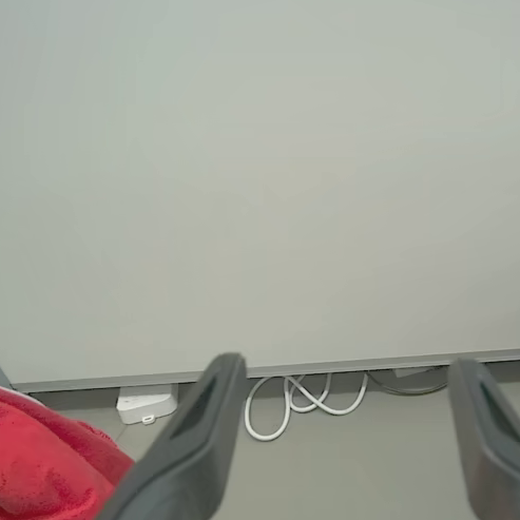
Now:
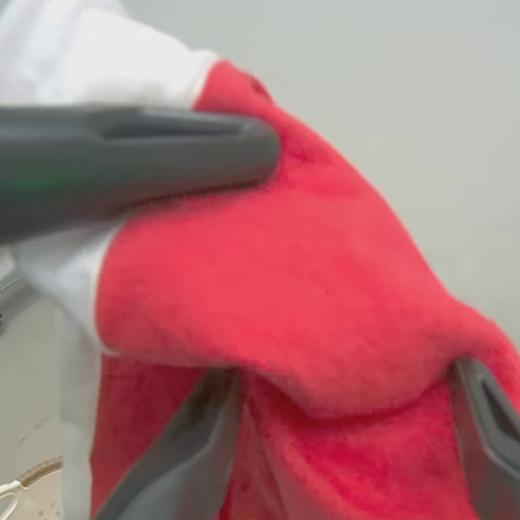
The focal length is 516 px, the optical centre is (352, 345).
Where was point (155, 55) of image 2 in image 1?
moved
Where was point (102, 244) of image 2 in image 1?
moved
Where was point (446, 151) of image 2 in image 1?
[334, 161]
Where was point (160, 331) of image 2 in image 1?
moved
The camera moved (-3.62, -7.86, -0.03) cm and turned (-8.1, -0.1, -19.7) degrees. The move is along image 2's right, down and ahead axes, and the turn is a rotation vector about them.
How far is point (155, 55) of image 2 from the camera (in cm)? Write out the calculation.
Match in image 1: it moved, so can't triangulate
Depth by eye ≈ 7.4 cm
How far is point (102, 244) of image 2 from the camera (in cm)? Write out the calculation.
Match in image 1: it moved, so can't triangulate
Depth by eye ≈ 7.2 cm
